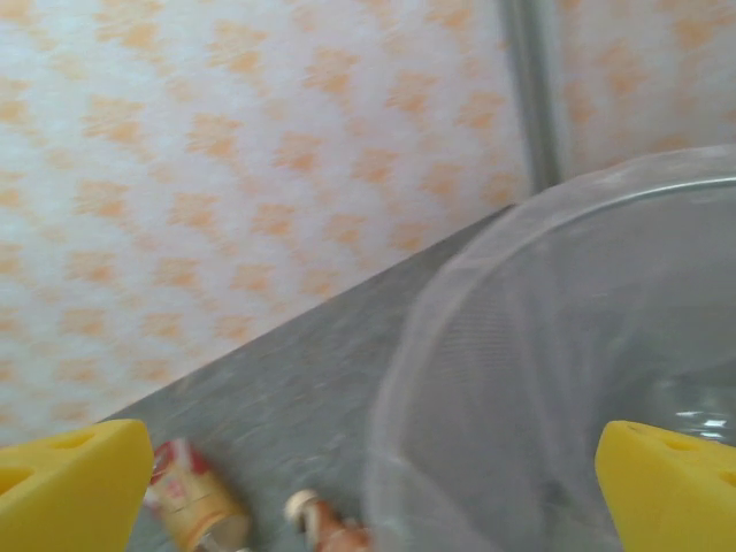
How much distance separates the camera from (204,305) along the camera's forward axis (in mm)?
615

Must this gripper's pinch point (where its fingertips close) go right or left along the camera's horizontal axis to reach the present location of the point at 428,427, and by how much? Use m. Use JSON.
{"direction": "right", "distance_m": 0.028}

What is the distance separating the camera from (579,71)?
1.479 ft

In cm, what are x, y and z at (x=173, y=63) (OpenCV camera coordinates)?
(-19.1, -20.0, 42.7)

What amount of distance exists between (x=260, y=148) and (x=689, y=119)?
0.40 m

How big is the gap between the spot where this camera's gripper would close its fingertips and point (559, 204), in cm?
17.2

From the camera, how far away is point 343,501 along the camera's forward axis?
0.46 metres

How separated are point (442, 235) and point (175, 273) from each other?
36.5 centimetres

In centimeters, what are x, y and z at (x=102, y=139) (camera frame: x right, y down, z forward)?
(-27.4, -13.5, 45.3)

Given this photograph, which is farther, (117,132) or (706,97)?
(117,132)

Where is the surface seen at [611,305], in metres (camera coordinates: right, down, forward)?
(0.130, 0.018, 0.243)

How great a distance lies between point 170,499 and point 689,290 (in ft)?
1.65

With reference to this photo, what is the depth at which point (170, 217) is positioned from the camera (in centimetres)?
52.4

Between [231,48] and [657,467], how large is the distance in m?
0.47

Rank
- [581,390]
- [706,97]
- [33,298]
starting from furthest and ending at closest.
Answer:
[33,298], [706,97], [581,390]

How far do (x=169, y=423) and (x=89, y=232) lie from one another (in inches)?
11.27

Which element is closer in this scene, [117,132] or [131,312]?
[117,132]

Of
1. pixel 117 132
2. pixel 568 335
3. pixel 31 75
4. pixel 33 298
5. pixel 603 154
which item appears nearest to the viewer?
pixel 568 335

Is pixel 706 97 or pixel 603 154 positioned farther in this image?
pixel 603 154

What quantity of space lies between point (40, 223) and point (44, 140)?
99mm

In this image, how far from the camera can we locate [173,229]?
1.750 ft

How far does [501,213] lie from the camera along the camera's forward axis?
0.64 meters

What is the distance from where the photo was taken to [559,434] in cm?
31.5

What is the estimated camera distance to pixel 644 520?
7.9 cm

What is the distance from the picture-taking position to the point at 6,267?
50.9cm

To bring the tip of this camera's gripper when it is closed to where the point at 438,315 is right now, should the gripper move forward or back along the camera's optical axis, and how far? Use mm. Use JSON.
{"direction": "forward", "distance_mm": 131}

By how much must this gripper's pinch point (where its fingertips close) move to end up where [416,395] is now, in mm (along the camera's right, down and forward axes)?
(22, 26, 130)
